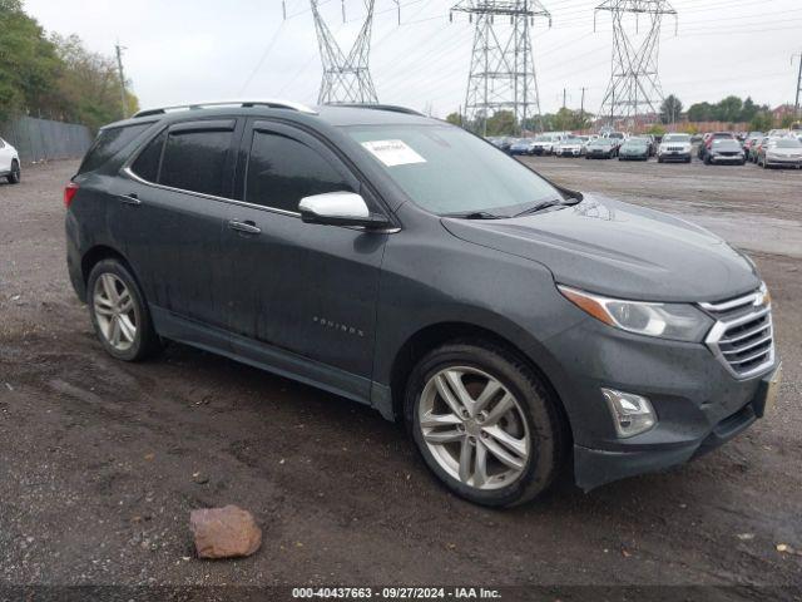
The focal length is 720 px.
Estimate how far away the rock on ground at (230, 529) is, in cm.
302.7
